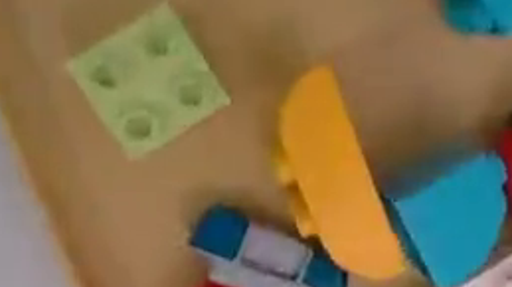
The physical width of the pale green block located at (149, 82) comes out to three centimetres.
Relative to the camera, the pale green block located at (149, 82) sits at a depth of twenty-one centimetres.
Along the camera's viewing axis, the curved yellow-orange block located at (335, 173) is twenty-one centimetres out.
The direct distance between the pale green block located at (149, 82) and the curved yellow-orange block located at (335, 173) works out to six centimetres.
